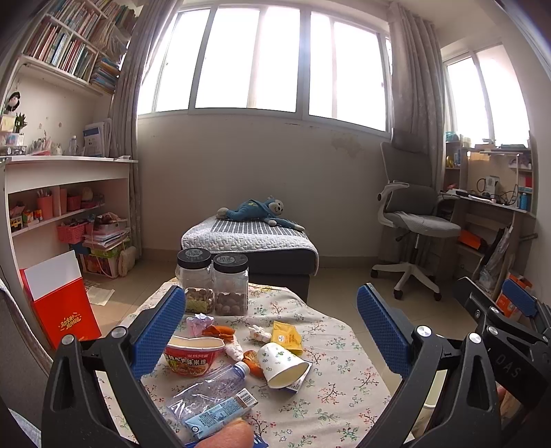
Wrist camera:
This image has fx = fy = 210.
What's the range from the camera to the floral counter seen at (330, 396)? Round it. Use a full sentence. The estimated depth of the floral counter seen at (330, 396) from the camera is 0.30m.
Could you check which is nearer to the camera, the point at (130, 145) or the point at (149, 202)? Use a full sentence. Comparing how far the point at (130, 145) and the point at (149, 202) are from the camera, the nearer is the point at (130, 145).
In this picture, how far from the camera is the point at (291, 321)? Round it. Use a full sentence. The z-distance from the camera to the point at (291, 321) is 0.54m.
